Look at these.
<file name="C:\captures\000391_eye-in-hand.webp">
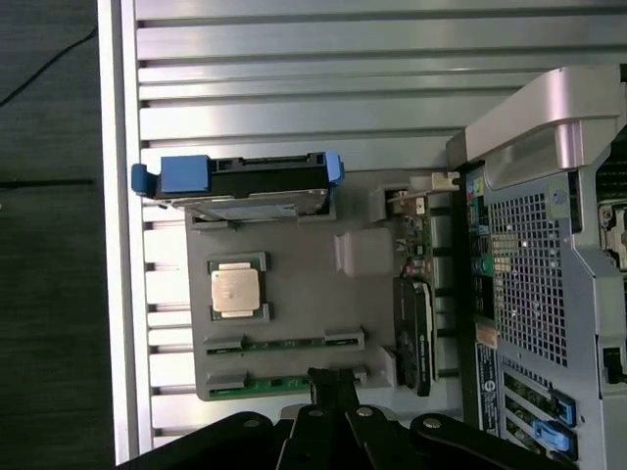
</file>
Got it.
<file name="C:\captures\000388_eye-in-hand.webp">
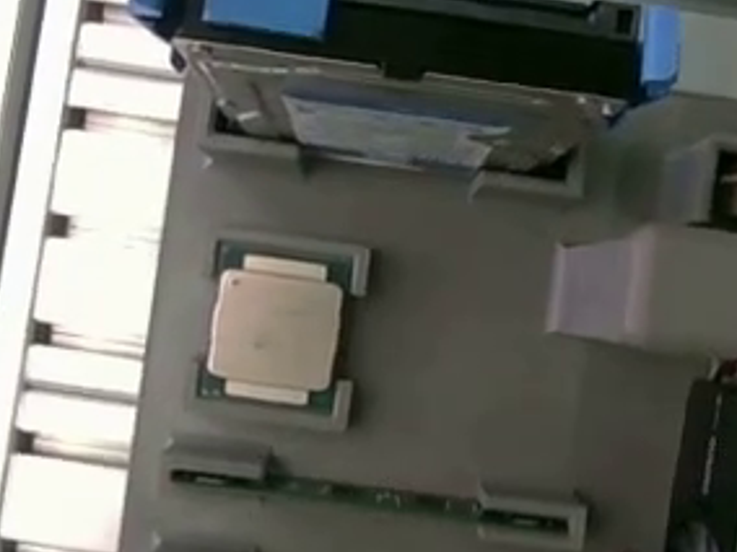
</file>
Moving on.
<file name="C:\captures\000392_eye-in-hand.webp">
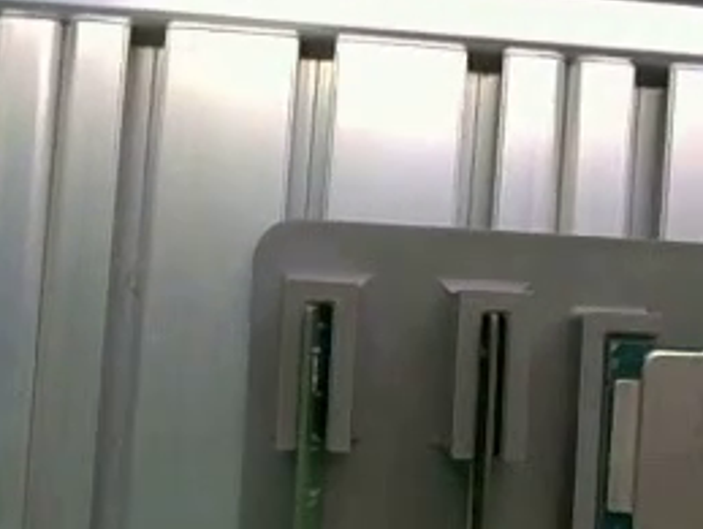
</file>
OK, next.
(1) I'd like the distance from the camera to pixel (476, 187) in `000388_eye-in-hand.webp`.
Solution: approximately 13.8 in
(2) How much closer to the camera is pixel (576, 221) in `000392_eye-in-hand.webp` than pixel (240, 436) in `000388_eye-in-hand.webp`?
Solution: 4.5 in
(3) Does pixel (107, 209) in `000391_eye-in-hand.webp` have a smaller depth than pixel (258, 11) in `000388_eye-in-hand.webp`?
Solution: no
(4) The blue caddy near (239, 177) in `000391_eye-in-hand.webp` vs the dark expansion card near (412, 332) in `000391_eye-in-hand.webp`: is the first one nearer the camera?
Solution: yes
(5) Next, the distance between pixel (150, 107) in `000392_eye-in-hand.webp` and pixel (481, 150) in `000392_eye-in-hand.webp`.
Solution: approximately 3.1 in
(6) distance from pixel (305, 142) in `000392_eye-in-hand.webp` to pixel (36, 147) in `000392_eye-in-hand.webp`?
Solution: approximately 2.5 in
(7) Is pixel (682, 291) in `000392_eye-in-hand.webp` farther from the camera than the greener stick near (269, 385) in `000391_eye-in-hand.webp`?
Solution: no
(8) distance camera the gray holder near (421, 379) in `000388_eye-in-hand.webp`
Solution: approximately 14.4 in
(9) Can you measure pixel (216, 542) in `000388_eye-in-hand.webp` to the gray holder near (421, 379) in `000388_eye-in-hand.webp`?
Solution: approximately 3.7 in
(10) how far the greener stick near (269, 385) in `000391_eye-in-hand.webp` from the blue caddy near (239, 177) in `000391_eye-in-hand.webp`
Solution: approximately 8.4 in
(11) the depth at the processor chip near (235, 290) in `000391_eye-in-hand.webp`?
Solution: approximately 13.9 in
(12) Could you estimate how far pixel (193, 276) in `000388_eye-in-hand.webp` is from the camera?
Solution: approximately 14.5 in
